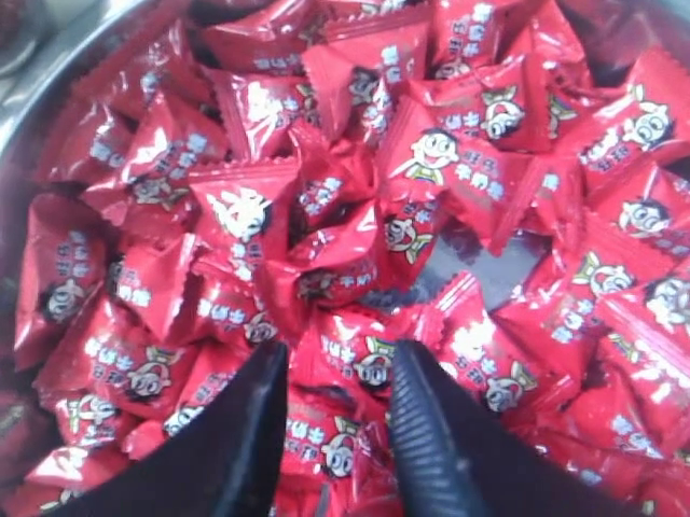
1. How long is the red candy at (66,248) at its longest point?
Approximately 4.1 cm
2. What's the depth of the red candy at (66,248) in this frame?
Approximately 14.7 cm
